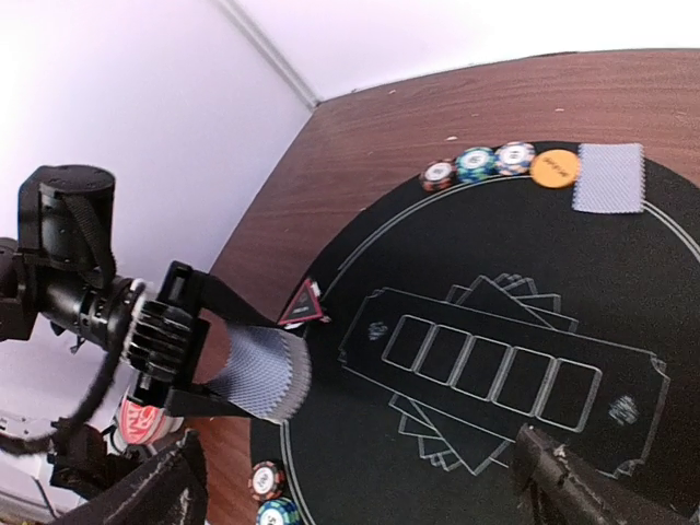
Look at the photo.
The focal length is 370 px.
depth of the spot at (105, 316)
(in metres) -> 0.213 metres.
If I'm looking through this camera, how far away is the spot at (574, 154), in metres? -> 0.308 metres.
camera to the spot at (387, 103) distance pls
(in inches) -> 22.6 inches.
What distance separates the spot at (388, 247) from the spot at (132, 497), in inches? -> 13.6 inches.
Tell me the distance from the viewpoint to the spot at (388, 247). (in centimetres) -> 38.6 centimetres.
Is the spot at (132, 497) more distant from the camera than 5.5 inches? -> No.
